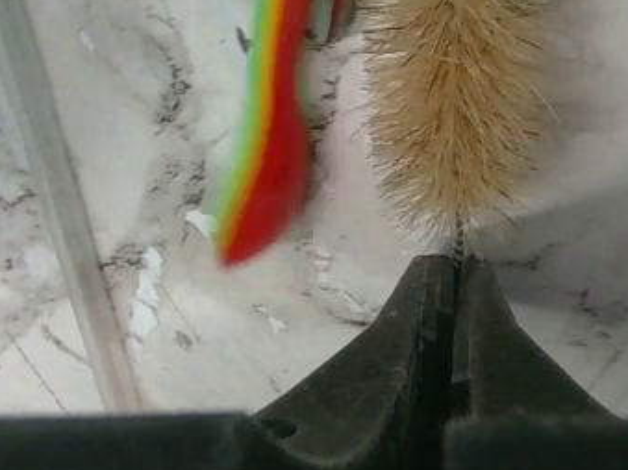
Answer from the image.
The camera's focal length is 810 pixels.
Question: Compute the depth of the point at (39, 396) in camera coordinates. (in inches)
Answer: Approx. 10.1 inches.

Question: From the camera's point of view, which is nearer: the point at (315, 211) or the point at (169, 374)?
Answer: The point at (315, 211).

Question: Depth ordering question: the point at (467, 56) in front of the point at (552, 335) relative to the camera? (yes/no)
Answer: Yes.

Question: Under 10 inches from the camera, the point at (586, 187)? (yes/no)
Answer: Yes.

Question: From this vantage point, how far off is the point at (430, 126), in inches?
Answer: Approx. 4.6 inches.

